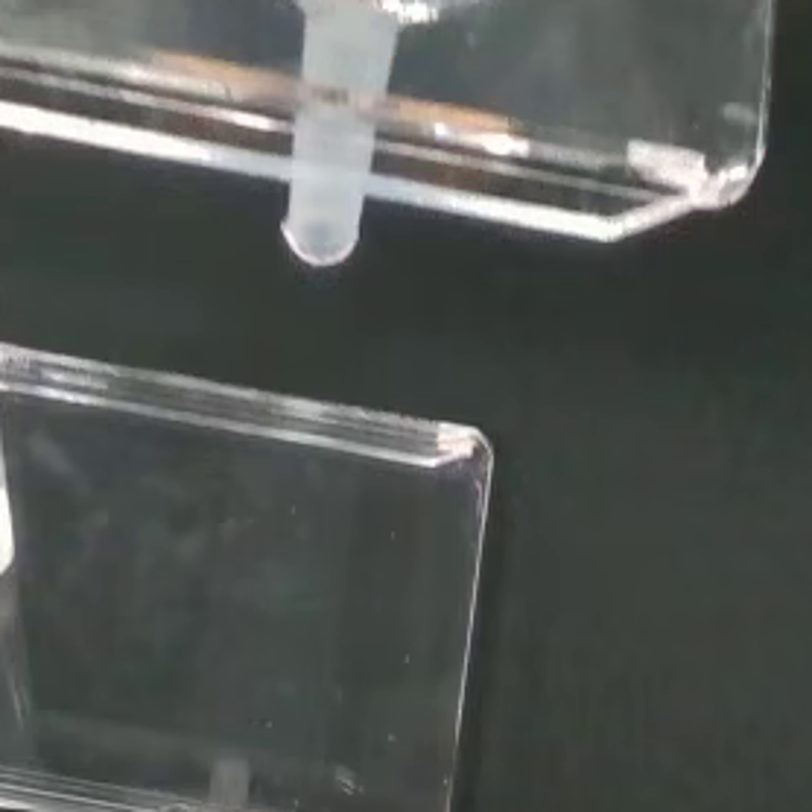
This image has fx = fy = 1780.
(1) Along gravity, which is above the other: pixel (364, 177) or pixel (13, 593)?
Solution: Pixel (364, 177) is higher.
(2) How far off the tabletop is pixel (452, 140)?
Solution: It's 181 mm up.
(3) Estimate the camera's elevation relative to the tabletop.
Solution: It's 318 mm up.
